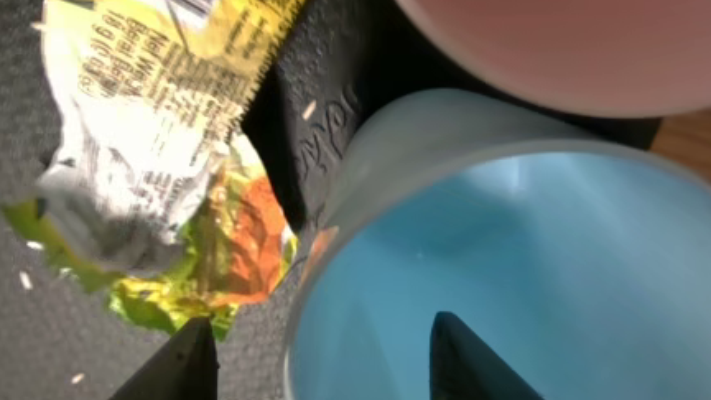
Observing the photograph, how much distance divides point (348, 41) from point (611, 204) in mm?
78

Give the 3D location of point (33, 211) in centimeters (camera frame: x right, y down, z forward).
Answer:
(-9.1, 0.3, 14.6)

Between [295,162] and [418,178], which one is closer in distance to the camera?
[418,178]

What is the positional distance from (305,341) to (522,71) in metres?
0.053

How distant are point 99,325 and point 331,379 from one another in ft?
0.379

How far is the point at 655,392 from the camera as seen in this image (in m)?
0.105

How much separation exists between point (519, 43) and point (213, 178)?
84 millimetres

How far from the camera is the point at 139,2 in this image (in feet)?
0.375

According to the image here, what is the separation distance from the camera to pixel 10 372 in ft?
0.614

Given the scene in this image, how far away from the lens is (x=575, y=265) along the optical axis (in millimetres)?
134

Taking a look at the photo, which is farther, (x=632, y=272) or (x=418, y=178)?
(x=632, y=272)

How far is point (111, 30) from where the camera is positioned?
0.378ft

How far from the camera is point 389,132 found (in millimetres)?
126

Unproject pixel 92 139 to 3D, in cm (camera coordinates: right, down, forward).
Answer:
(-6.5, -1.5, 12.8)

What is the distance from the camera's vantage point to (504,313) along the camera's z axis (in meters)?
0.145

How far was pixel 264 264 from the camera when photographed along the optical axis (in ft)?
0.504

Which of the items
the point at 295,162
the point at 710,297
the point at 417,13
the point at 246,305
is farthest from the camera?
the point at 246,305

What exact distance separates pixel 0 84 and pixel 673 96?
0.163m

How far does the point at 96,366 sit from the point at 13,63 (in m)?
0.107

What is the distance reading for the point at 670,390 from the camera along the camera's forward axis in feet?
0.336

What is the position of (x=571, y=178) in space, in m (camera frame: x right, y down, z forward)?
(0.053, -0.005, 0.134)

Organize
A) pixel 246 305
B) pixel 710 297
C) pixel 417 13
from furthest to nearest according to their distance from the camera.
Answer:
pixel 246 305
pixel 710 297
pixel 417 13

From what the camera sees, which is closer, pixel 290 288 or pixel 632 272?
pixel 632 272
